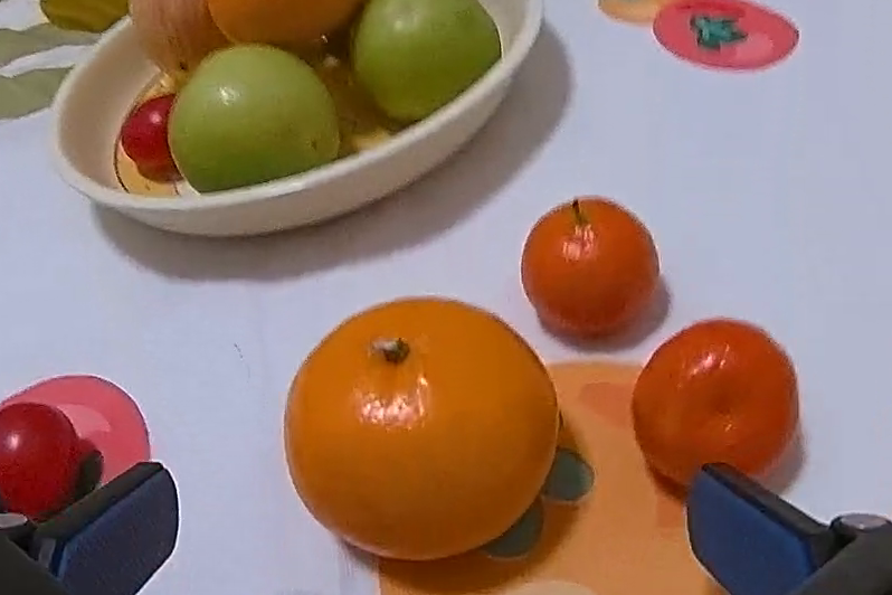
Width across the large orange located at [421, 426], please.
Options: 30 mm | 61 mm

61 mm

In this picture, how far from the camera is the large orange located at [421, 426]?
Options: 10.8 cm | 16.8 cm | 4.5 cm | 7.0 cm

16.8 cm

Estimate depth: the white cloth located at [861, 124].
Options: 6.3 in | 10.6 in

10.6 in

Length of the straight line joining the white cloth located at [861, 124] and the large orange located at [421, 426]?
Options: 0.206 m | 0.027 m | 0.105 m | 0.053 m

0.206 m

